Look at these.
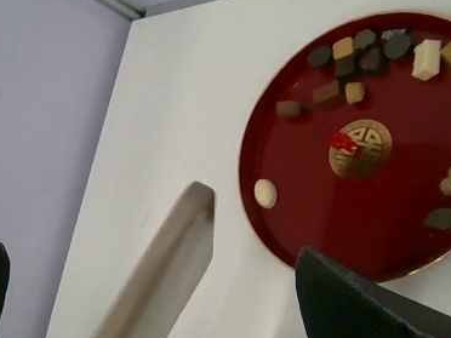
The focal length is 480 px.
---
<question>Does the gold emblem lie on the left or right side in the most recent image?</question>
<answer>Right.</answer>
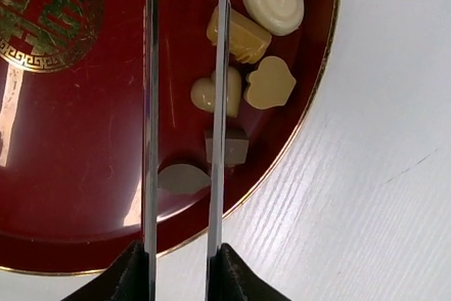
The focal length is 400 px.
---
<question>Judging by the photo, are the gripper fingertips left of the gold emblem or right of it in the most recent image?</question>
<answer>Right.</answer>
